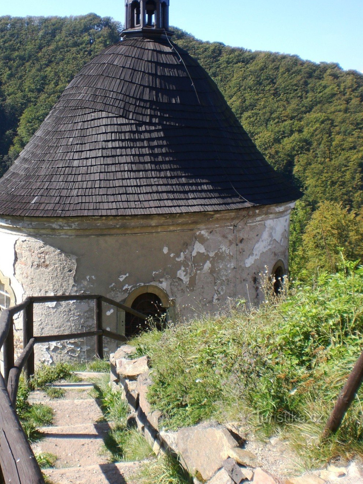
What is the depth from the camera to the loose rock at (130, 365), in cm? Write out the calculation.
Edge pixels: (116, 368), (148, 366)
Physical size across the view ≈ 29.0 cm
Size in the image = sqrt((148 - 116)^2 + (368 - 366)^2) = 32 px
Focal length ≈ 500 px
Depth = focal length * physical size / size in the image = 500 * 29.0 / 32 = 453.1 cm
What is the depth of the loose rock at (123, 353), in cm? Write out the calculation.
Edge pixels: (109, 360), (135, 347)
Physical size across the view ≈ 30.1 cm
Size in the image = sqrt((135 - 109)^2 + (360 - 347)^2) = 29 px
Depth = focal length * physical size / size in the image = 500 * 30.1 / 29 = 519.0 cm
